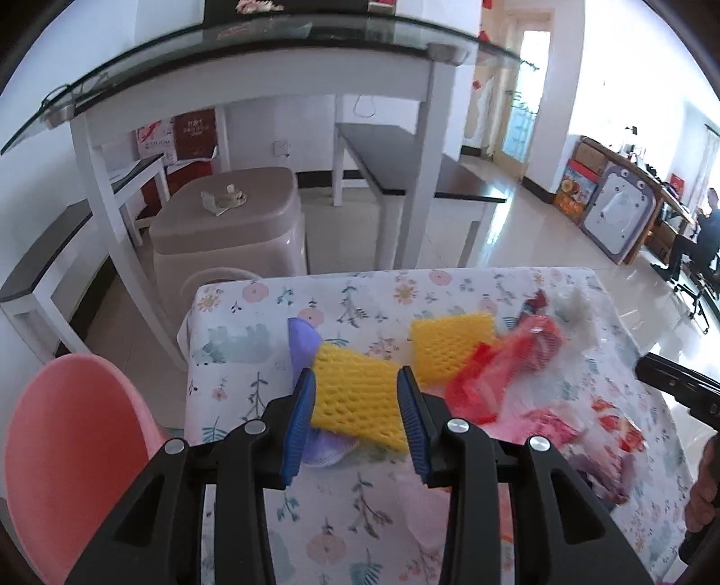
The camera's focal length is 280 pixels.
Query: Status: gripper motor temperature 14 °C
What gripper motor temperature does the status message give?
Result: The gripper motor temperature is 14 °C.
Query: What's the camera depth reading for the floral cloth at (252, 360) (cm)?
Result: 20.1 cm
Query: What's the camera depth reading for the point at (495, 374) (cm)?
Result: 15.1 cm
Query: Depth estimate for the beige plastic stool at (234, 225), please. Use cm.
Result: 37.6 cm
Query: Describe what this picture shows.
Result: Black gripper fingers reach over a flower-patterned surface holding yellow pieces and crumpled wrappers, with a pink container to the left and a white table with a glass top behind.
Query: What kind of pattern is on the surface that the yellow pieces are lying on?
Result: A floral print
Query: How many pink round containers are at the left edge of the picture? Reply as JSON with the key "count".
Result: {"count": 1}
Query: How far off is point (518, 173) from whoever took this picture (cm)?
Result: 228.7 cm
